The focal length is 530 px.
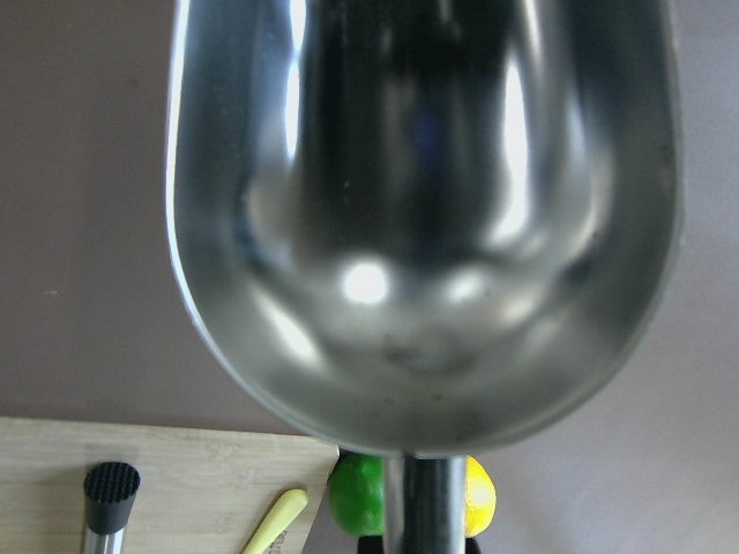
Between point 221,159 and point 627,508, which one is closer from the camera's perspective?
point 221,159

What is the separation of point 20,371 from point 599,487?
53.6 centimetres

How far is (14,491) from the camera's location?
1.195 ft

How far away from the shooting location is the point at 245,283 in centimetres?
16.1

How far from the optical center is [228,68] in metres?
0.157

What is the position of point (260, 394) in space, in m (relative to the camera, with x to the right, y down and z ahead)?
(-0.030, 0.032, 0.145)

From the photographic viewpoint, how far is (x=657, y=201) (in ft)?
0.594

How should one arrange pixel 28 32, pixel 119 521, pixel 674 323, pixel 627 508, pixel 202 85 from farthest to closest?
1. pixel 627 508
2. pixel 674 323
3. pixel 119 521
4. pixel 28 32
5. pixel 202 85

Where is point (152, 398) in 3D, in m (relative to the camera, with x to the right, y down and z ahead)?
(-0.151, 0.086, 0.370)

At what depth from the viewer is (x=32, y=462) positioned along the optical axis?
1.167ft

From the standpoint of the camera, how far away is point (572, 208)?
6.90 inches

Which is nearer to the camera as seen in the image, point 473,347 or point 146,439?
point 473,347

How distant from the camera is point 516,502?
0.536 metres

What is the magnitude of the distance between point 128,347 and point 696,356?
1.558ft

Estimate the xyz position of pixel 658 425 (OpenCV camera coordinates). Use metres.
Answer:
(0.284, 0.148, 0.526)

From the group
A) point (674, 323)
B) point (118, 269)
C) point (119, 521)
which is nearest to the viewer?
point (118, 269)

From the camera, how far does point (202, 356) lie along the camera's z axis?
1.192 feet

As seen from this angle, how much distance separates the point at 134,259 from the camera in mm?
320

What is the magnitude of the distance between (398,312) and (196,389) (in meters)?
0.259

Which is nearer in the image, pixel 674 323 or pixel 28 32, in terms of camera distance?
pixel 28 32

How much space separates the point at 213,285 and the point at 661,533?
0.693m

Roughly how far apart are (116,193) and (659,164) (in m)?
0.267

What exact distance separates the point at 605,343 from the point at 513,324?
0.099ft
